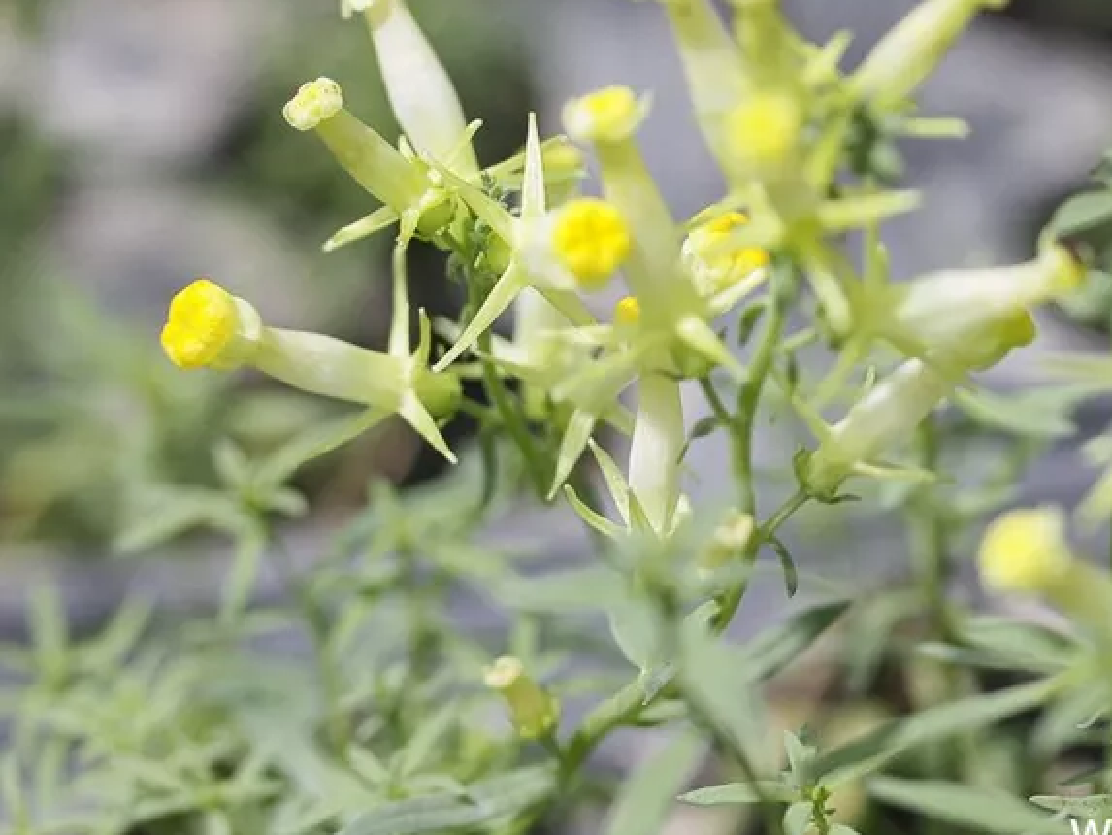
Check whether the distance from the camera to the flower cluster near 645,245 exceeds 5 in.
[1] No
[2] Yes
[2]
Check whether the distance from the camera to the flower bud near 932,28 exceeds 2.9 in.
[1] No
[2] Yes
[2]
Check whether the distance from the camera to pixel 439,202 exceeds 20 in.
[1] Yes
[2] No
[2]
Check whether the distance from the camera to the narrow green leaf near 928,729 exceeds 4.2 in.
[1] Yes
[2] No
[1]
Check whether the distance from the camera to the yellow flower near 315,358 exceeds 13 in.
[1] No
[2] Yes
[1]
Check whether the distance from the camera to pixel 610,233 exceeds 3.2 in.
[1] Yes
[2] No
[1]
